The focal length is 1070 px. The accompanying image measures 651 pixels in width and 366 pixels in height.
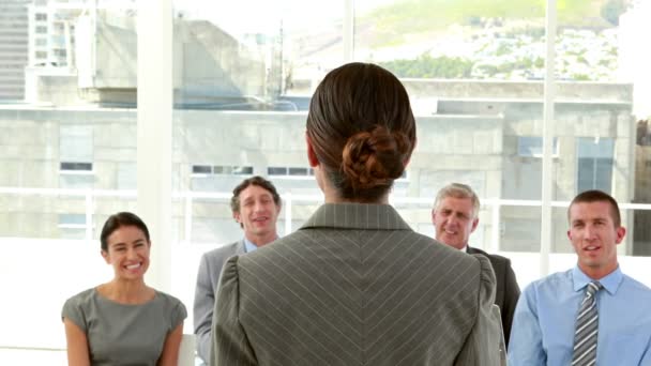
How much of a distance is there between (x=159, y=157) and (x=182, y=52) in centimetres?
91

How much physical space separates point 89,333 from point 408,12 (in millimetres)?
4141

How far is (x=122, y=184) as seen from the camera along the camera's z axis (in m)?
7.77

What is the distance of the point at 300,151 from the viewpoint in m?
7.56

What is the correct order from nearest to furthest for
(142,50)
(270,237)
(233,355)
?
1. (233,355)
2. (270,237)
3. (142,50)

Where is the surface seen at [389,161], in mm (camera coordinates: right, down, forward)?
(70, -24, 1177)

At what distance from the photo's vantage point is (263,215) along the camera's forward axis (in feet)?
14.2

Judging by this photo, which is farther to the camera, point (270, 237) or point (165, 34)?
point (165, 34)

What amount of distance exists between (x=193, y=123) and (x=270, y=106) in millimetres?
562

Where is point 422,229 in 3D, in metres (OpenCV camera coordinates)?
(0.69, 0.33, 7.68)

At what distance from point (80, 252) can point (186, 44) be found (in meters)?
1.73

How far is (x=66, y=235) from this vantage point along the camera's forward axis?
7902 millimetres

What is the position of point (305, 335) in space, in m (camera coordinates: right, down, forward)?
(-0.02, 0.17, 1.19)

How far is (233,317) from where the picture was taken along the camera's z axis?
1175 millimetres

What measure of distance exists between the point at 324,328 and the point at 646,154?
6.56 metres

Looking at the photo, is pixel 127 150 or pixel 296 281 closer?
pixel 296 281

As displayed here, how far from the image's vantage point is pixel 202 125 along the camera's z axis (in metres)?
7.59

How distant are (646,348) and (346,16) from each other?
171 inches

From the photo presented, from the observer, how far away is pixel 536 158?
743cm

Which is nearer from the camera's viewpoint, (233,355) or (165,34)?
(233,355)

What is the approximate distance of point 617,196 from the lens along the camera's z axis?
739 centimetres

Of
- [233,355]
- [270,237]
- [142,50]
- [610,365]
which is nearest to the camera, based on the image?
[233,355]

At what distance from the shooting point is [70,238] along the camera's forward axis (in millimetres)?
7895
